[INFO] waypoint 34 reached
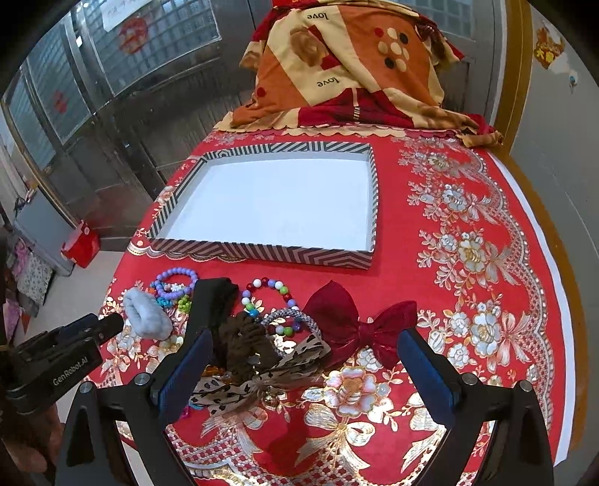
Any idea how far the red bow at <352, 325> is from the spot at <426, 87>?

670 mm

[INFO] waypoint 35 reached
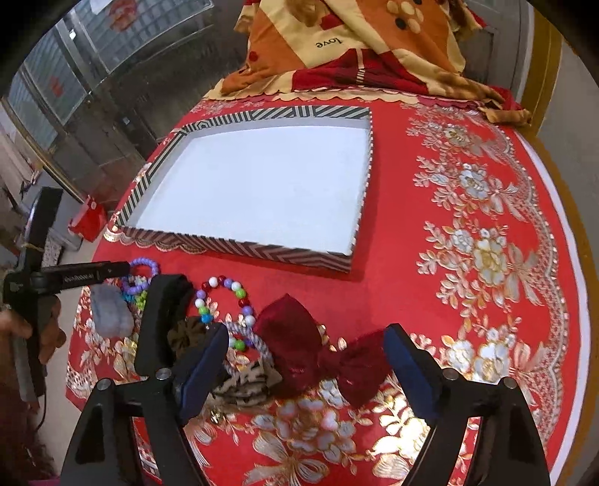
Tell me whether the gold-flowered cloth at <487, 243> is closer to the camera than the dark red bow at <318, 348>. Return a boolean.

false

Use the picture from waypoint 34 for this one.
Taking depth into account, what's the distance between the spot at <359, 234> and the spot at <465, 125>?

483 mm

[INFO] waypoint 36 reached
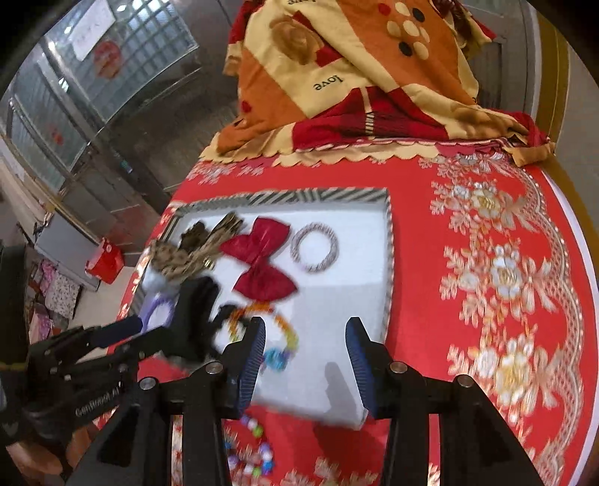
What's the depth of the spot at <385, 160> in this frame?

307 mm

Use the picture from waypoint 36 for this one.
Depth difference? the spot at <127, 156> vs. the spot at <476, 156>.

538 mm

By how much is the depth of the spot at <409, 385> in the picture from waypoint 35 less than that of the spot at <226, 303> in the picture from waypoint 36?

168 mm

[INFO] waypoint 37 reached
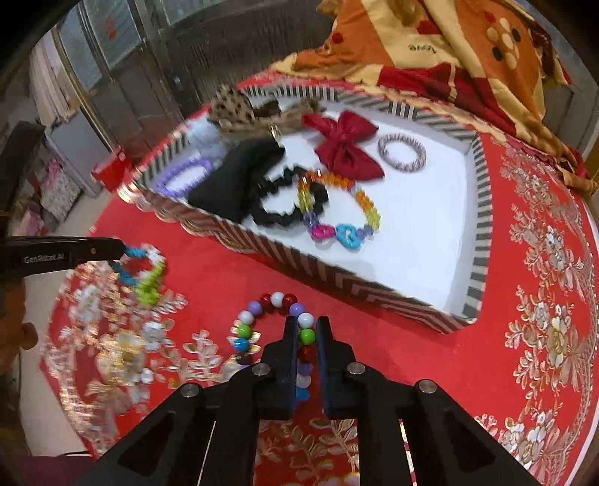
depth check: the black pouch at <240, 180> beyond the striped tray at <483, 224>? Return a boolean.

true

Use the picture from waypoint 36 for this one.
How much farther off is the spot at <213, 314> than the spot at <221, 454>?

215 mm

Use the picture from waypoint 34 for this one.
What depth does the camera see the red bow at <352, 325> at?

209 mm

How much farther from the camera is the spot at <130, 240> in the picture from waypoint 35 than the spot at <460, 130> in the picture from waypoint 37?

95 mm

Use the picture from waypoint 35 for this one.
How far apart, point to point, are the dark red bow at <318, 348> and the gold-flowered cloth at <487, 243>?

202 mm

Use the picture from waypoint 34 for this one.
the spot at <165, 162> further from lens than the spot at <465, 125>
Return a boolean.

true

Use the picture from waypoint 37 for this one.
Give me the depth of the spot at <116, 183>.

1622 mm

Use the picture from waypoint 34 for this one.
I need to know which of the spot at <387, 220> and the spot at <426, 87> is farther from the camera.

the spot at <426, 87>

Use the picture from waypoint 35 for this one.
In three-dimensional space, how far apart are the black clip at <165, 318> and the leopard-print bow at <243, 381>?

102 mm

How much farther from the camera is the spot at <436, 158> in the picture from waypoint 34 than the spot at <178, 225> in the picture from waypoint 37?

163 mm

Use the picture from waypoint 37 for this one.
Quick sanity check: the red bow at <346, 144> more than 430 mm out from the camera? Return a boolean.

false

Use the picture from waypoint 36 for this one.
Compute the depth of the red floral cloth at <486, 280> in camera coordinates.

183 mm

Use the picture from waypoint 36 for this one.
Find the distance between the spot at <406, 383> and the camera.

66 mm

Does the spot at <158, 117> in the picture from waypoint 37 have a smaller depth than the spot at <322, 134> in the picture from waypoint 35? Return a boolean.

false

